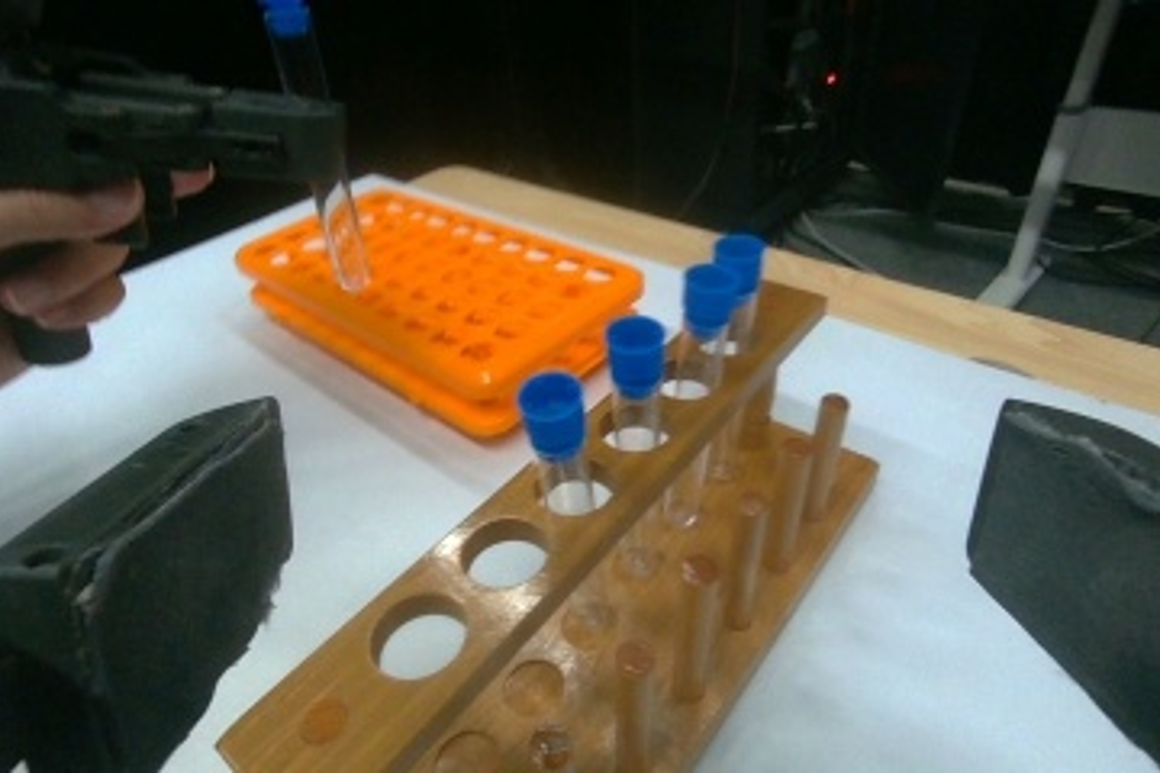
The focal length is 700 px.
Operator: Which direction, right or left, would a camera pan that heads away from the test tube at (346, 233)?
Robot: right
Operator: After img = np.flipud(img), which side of the test tube is the blue cap at (636, 336) on, left or right?
Robot: right
